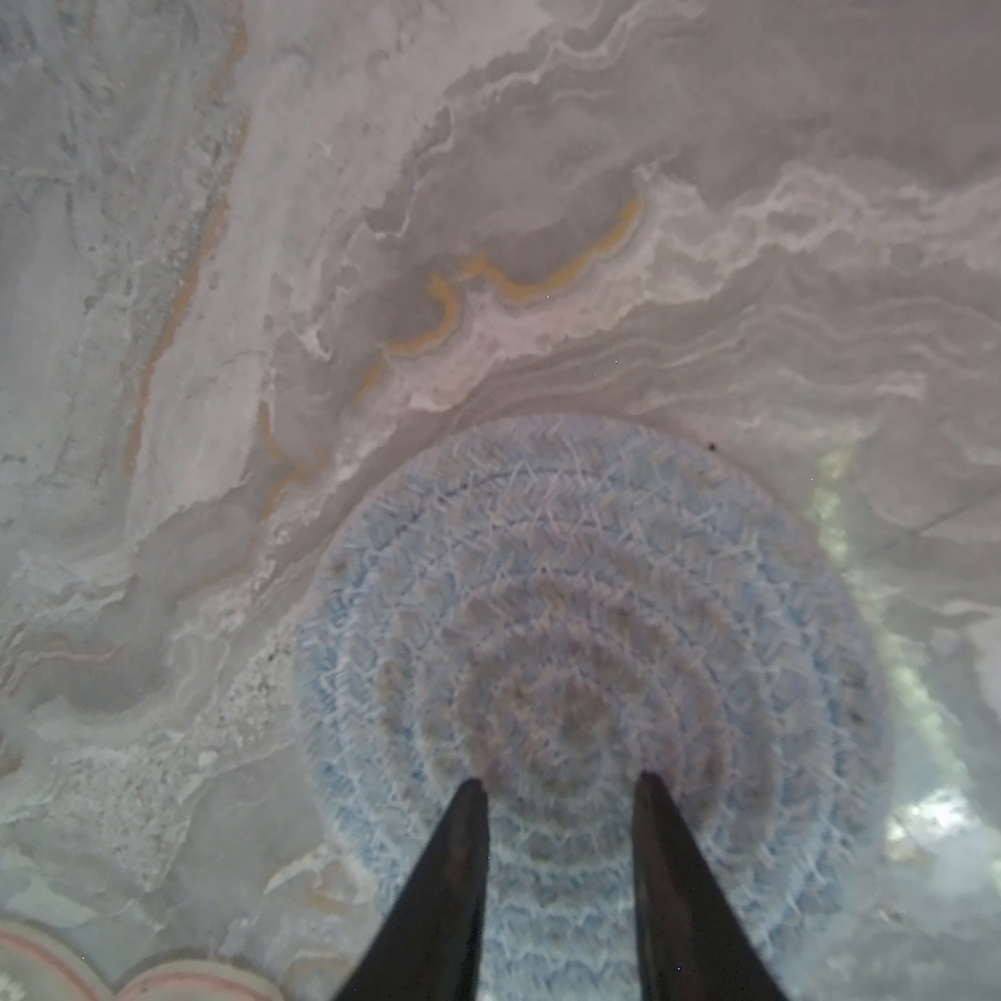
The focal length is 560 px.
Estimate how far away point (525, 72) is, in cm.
9.2
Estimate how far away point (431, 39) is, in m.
0.094
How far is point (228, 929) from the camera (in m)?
0.126
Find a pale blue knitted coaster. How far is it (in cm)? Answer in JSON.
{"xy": [577, 616], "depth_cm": 10.2}
